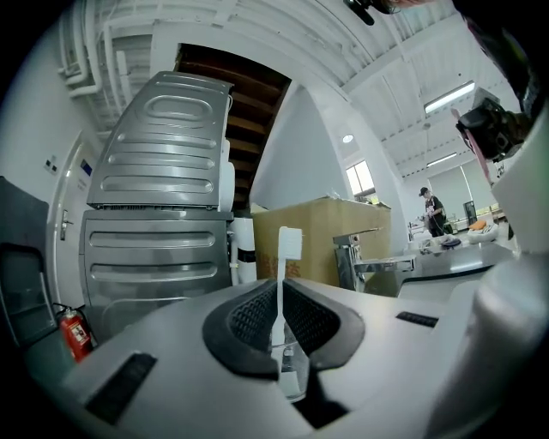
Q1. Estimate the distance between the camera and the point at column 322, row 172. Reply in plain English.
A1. Depth: 3 feet.

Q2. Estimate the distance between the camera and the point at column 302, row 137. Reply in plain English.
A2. Depth: 4 feet.

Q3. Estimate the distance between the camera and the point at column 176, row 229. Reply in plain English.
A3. Depth: 1 foot.

